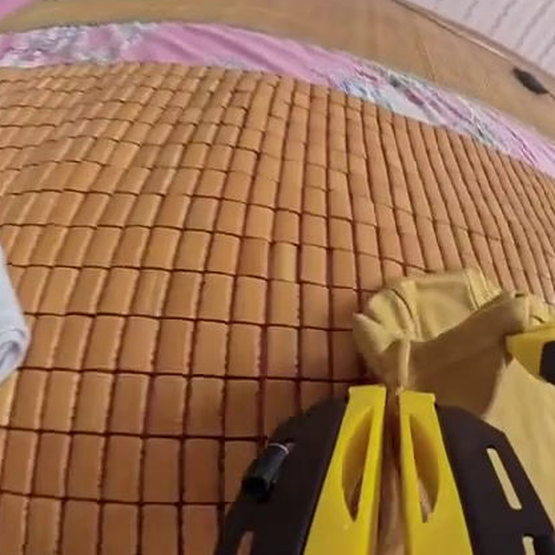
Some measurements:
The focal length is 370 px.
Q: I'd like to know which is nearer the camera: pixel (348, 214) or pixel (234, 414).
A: Pixel (234, 414).
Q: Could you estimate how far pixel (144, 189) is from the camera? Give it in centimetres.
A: 40.3 centimeters.
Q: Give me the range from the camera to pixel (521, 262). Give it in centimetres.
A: 45.4 centimeters.
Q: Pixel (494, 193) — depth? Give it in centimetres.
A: 54.9 centimeters.
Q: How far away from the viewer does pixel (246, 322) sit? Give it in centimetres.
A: 32.1 centimeters.
